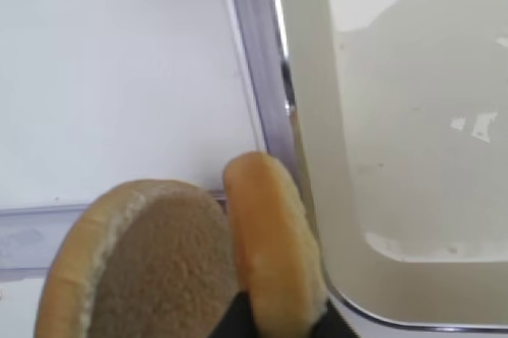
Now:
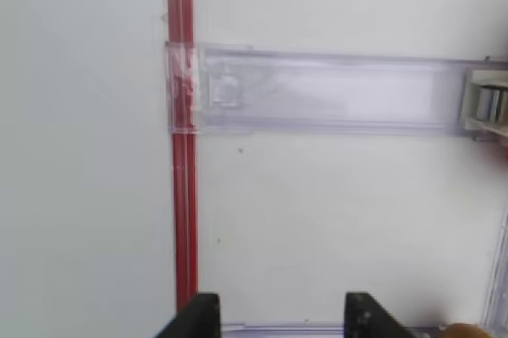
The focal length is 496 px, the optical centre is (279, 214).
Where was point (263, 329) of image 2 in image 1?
[14, 212]
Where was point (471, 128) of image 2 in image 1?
out of view
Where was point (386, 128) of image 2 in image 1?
out of view
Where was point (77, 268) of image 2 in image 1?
out of view
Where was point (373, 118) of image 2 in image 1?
out of view
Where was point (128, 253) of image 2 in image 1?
out of view
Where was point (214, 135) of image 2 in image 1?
out of view
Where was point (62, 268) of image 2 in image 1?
out of view
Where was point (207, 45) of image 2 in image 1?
out of view
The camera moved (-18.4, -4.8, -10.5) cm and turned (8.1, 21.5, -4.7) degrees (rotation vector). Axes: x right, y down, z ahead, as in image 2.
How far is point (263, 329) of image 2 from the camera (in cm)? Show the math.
Match in image 1: (14, 212)
Lens distortion: small
Corrected for the turn = (14, 212) rotated by (-8.1, -21.5, 4.7) degrees = (-310, 256)
Parallax in x = -310 - 263 = -573 px
Pixels from centre = -310 - 279 = -589 px
Depth = (focal length * move right - pixels from centre * move ahead) / parallax = (496 * (-18.4) - (-589) * (-10.5)) / (-573) = (-9126.4 - 6184.5) / (-573) = -15310.9 / (-573) = 26.7 cm
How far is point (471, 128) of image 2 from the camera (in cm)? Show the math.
Match in image 1: out of view, so can't triangulate
Estimated depth ~ 22.8 cm
